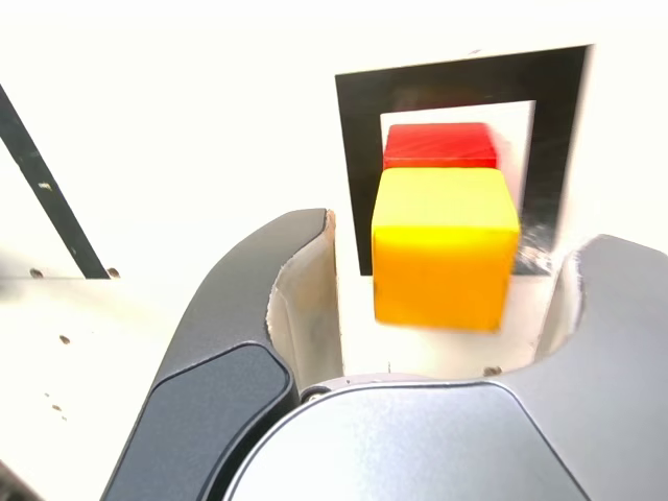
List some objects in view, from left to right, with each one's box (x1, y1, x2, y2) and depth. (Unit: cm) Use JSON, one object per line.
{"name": "yellow cube", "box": [372, 167, 520, 331], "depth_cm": 11.4}
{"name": "red cube", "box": [383, 123, 497, 169], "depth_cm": 15.4}

